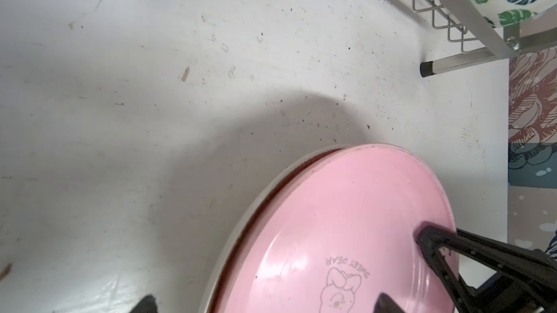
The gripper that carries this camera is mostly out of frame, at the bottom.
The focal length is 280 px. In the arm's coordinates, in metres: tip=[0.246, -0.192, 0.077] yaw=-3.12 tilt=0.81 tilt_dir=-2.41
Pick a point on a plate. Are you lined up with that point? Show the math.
Plate: pixel (319, 249)
Spot straight below the gripper: (220, 280)
Error right in the image ≈ 0.082 m
Error up in the image ≈ -0.008 m (measured in the arm's xy plane; from this camera angle, the point appears above the landing spot)
Image right, in the arm's axes = (cos(yaw), sin(yaw)) = (cos(-3.12), sin(-3.12)) = (-1.000, -0.022)
Image up, in the arm's axes = (-sin(yaw), cos(yaw)) = (0.022, -1.000)
Move = error right × image right + error up × image up = 0.082 × (-1.000, -0.022) + (-0.008) × (0.022, -1.000) = (-0.082, 0.006) m
Target = tip + move = (0.246, -0.192) + (-0.082, 0.006) = (0.164, -0.186) m
Length of the move = √((-0.082)² + 0.006²) = 0.082 m
Lined up (within 0.02 m)? 0.082 ≥ 0.02, so no
